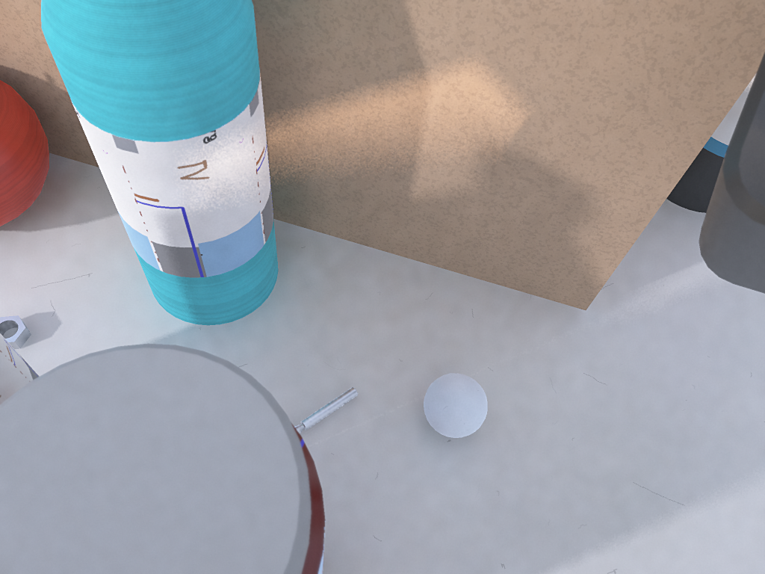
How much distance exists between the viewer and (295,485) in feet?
0.393

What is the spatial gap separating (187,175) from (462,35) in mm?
100

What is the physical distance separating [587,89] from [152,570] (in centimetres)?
18.6

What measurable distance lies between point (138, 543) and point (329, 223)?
21.4cm

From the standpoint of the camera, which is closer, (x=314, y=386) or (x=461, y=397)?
(x=461, y=397)

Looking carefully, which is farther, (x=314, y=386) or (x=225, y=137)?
(x=314, y=386)

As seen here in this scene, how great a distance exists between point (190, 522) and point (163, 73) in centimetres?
11.7

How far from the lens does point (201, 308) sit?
0.898 ft

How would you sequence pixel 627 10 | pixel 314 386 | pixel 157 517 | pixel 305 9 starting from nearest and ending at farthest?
pixel 157 517 < pixel 627 10 < pixel 305 9 < pixel 314 386

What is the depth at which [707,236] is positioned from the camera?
149mm

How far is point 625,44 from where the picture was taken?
193 mm

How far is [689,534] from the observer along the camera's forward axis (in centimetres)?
25.6

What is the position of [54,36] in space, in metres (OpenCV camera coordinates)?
(-0.088, -0.068, 0.171)

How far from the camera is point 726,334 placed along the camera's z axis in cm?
30.8

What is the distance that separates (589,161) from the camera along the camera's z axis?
0.234 meters

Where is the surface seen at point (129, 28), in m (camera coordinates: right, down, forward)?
(-0.065, -0.066, 0.162)

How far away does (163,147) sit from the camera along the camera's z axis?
192mm
